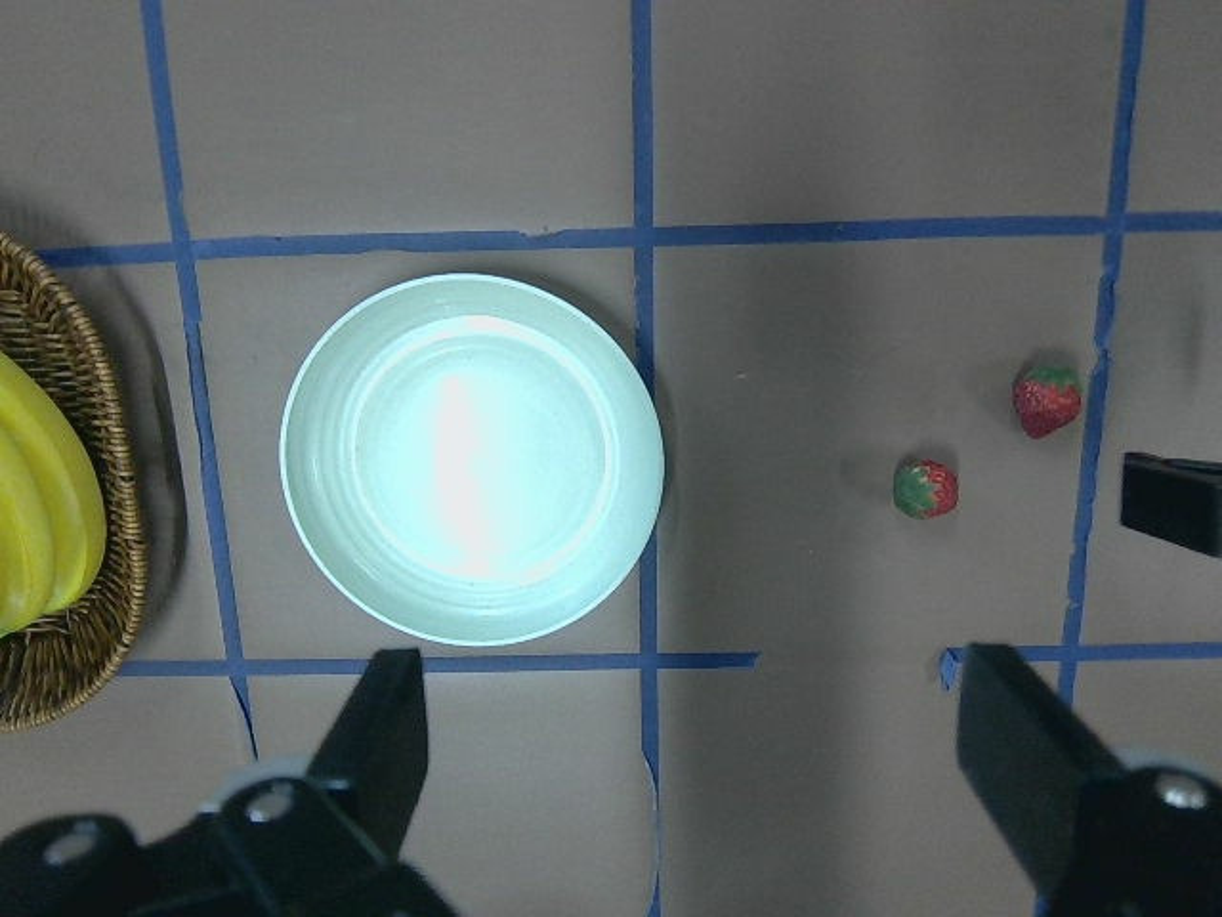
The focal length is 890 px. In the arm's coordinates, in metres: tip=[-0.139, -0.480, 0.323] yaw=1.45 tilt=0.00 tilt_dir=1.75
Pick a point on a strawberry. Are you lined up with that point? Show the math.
Strawberry: pixel (1045, 390)
Spot straight below the gripper: (659, 404)
Gap right in the picture ≈ 0.192 m
Gap up in the picture ≈ 0.007 m
Picture right, in the arm's axes = (cos(yaw), sin(yaw)) = (cos(1.45), sin(1.45)) = (0.121, 0.993)
Picture up, in the arm's axes = (-sin(yaw), cos(yaw)) = (-0.993, 0.121)
Move = gap right × picture right + gap up × picture up = 0.192 × (0.121, 0.993) + 0.007 × (-0.993, 0.121) = (0.016, 0.192) m
Target = tip + move = (-0.139, -0.480) + (0.016, 0.192) = (-0.123, -0.288) m
Length of the move = √(0.016² + 0.192²) = 0.193 m
Lined up (within 0.02 m)? 0.193 ≥ 0.02, so no
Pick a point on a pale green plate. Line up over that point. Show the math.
Pale green plate: pixel (472, 438)
Spot straight below the gripper: (659, 404)
Gap right in the picture ≈ -0.098 m
Gap up in the picture ≈ -0.014 m
Picture right, in the arm's axes = (cos(yaw), sin(yaw)) = (cos(1.45), sin(1.45)) = (0.121, 0.993)
Picture up, in the arm's axes = (-sin(yaw), cos(yaw)) = (-0.993, 0.121)
Move = gap right × picture right + gap up × picture up = -0.098 × (0.121, 0.993) + (-0.014) × (-0.993, 0.121) = (0.002, -0.099) m
Target = tip + move = (-0.139, -0.480) + (0.002, -0.099) = (-0.137, -0.579) m
Length of the move = √(0.002² + (-0.099)²) = 0.099 m
Already lined up (within 0.02 m)? 0.099 ≥ 0.02, so no
